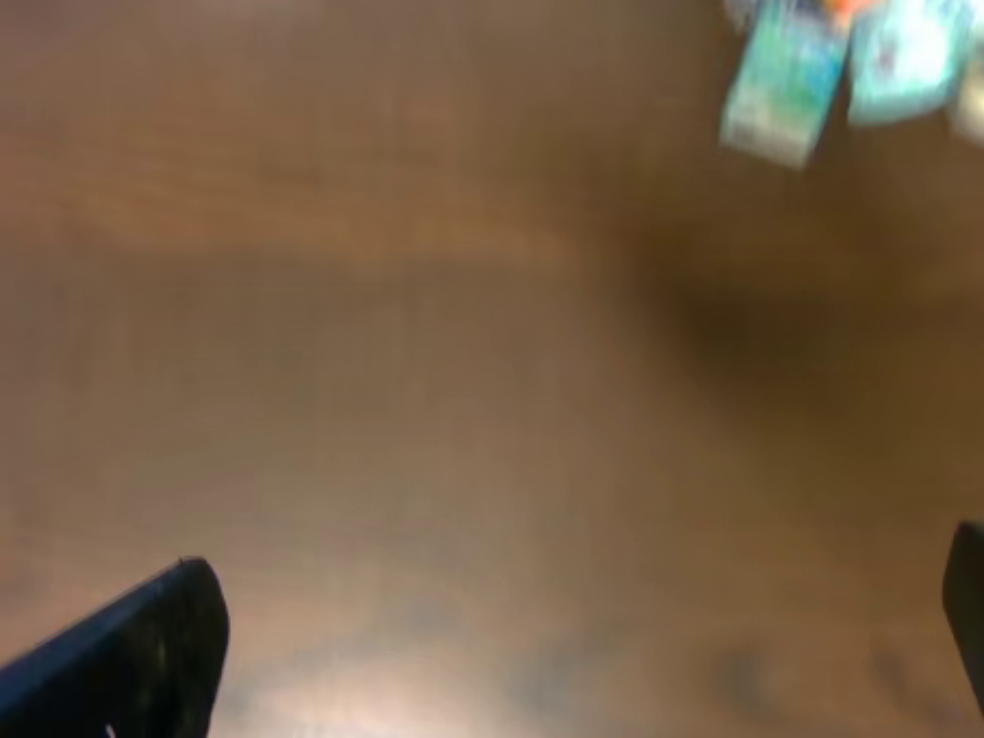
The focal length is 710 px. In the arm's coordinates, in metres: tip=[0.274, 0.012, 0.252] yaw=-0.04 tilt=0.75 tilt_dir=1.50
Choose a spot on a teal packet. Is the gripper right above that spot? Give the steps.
Teal packet: at (796, 53)
Where the gripper would land: (550, 584)
Offset right in the picture ≈ 0.133 m
Offset up in the picture ≈ 0.282 m
Picture right, in the arm's axes = (cos(yaw), sin(yaw)) = (cos(-0.04), sin(-0.04)) = (0.999, -0.040)
Picture up, in the arm's axes = (-sin(yaw), cos(yaw)) = (0.040, 0.999)
Move = offset right · picture right + offset up · picture up = 0.133 · (0.999, -0.040) + 0.282 · (0.040, 0.999) = (0.144, 0.276) m
New position = tip + move = (0.274, 0.012) + (0.144, 0.276) = (0.418, 0.288) m
Distance to move = √(0.144² + 0.276²) = 0.311 m
Lined up (within 0.02 m)? 0.311 ≥ 0.02, so no
